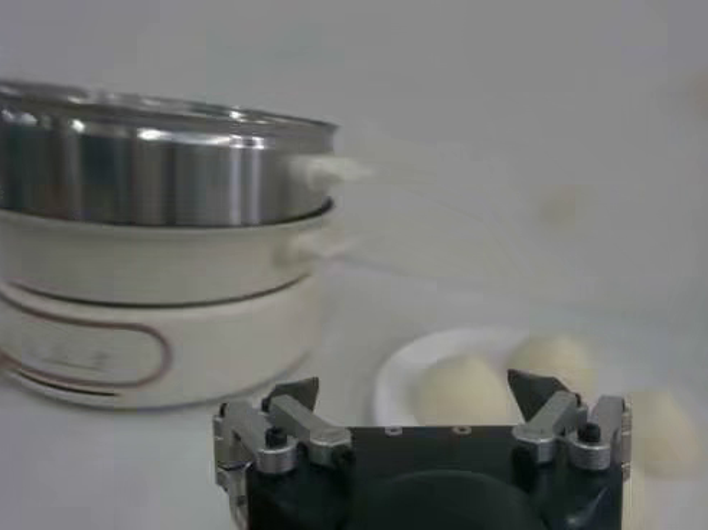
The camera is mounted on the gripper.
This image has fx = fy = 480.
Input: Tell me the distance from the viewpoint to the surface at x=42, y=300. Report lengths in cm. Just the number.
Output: 30.6
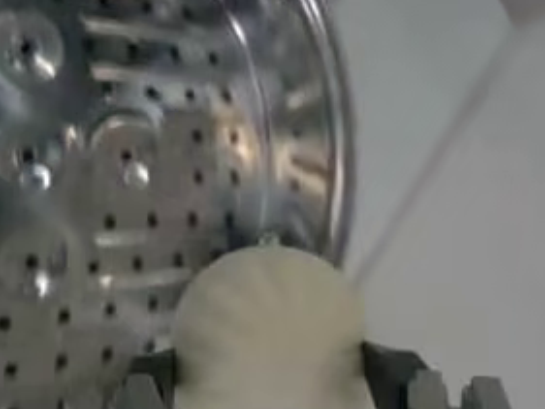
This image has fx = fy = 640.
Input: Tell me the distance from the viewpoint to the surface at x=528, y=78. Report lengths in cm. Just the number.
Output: 70.4
